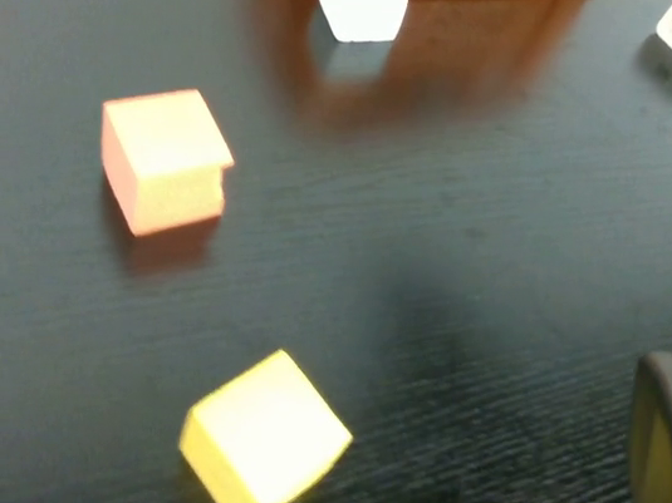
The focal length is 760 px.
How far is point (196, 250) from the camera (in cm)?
30.8
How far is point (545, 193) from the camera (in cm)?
39.3
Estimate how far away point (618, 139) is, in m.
0.44
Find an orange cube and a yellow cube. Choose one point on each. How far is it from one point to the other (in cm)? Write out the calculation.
Orange cube: pixel (166, 154), depth ~ 28.5 cm
Yellow cube: pixel (264, 437), depth ~ 23.4 cm
Gap in the image plane ~ 10.2 cm
Depth gap = 28.5 - 23.4 = 5.1 cm
Straight-line distance = sqrt(gap in the image plane**2 + depth gap**2) = sqrt(10.2**2 + 5.1**2) = 11.4 cm
